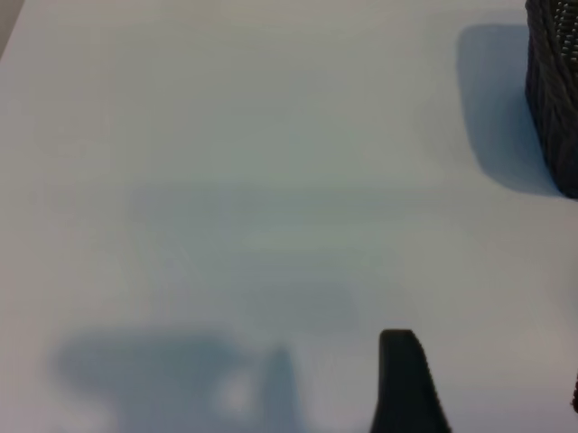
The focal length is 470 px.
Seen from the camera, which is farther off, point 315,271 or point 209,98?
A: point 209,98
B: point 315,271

A

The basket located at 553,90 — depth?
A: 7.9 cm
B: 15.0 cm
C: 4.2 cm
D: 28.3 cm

D

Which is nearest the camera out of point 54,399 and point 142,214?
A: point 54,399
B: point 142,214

A

